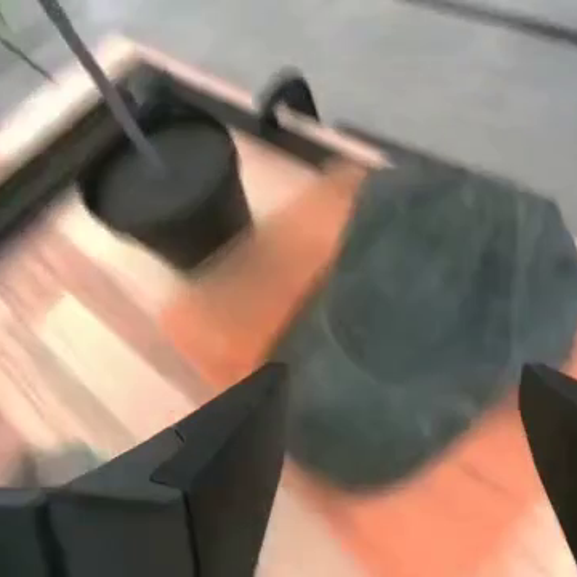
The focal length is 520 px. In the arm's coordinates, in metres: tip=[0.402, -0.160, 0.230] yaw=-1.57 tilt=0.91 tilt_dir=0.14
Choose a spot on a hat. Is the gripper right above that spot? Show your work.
Hat: pixel (451, 322)
Going straight down, the gripper lands at: (442, 525)
Error right in the picture ≈ 0.015 m
Error up in the picture ≈ 0.094 m
Picture right, in the arm's axes = (cos(yaw), sin(yaw)) = (cos(-1.57), sin(-1.57)) = (0.001, -1.000)
Picture up, in the arm's axes = (-sin(yaw), cos(yaw)) = (1.000, 0.001)
Move = error right * picture right + error up * picture up = 0.015 * (0.001, -1.000) + 0.094 * (1.000, 0.001) = (0.094, -0.015) m
Goal = tip + move = (0.402, -0.160) + (0.094, -0.015) = (0.496, -0.175) m
Distance to move = sqrt(0.094^2 + (-0.015)^2) = 0.095 m
Lined up (within 0.02 m)? 0.095 >= 0.02, so no
